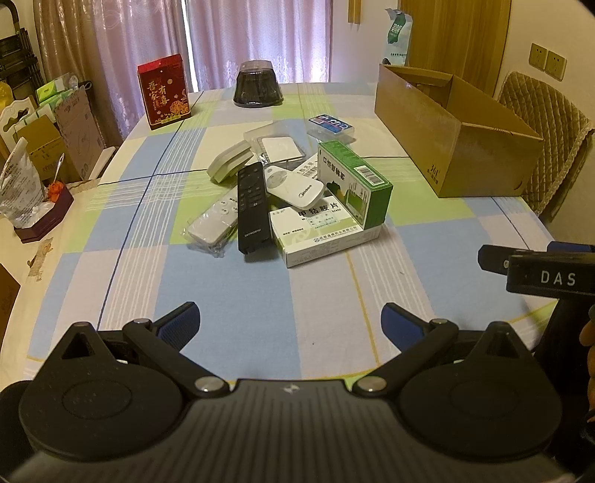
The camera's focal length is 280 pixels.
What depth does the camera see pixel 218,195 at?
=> Its depth is about 0.396 meters.
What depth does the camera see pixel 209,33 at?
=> Its depth is about 1.213 meters.
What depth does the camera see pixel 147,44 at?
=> Its depth is about 1.148 meters.
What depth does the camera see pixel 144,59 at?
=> Its depth is about 1.211 meters.
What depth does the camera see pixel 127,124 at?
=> Its depth is about 1.474 meters.
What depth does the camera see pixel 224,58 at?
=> Its depth is about 1.342 meters.
